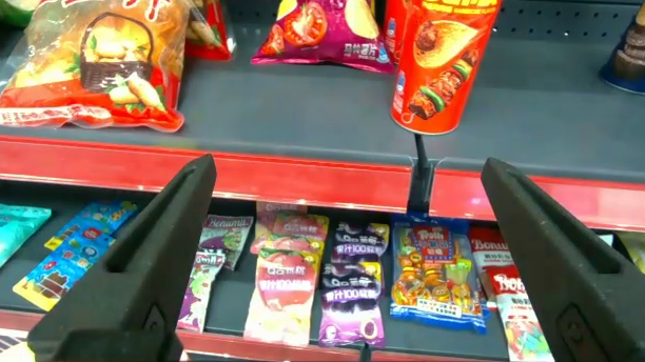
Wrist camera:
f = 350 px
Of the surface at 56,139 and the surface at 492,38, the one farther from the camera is the surface at 492,38.
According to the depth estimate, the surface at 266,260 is 65 cm from the camera.
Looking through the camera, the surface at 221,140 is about 31 cm away.
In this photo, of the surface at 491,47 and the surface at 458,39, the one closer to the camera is the surface at 458,39.
